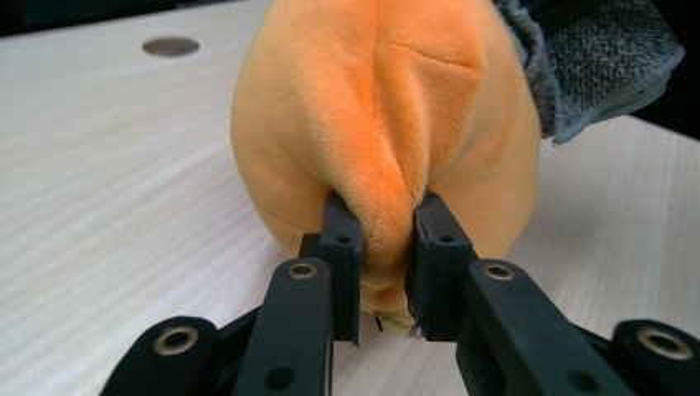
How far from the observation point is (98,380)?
0.12 meters

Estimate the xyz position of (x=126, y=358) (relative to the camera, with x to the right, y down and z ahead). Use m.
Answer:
(-0.033, 0.024, 0.053)

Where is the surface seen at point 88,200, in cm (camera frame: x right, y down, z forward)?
(-13.5, 0.2, 18.5)

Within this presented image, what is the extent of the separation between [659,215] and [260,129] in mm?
280

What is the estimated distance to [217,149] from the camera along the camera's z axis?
230 millimetres

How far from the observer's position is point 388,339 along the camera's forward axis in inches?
5.95

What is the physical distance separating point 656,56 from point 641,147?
0.23m

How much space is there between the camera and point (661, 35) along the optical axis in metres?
0.13

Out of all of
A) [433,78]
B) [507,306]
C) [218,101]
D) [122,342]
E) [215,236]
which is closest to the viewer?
[507,306]

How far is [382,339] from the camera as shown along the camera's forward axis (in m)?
0.15

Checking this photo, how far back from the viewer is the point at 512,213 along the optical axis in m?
0.11

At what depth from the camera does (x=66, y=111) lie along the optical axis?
23.8cm

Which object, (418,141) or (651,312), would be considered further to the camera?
(651,312)

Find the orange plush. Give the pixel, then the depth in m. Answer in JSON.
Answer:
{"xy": [388, 141], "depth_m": 0.084}

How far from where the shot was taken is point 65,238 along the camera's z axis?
16.6cm

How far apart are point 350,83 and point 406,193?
29mm

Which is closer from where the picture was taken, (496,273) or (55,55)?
(496,273)

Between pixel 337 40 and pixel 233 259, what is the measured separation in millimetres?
123
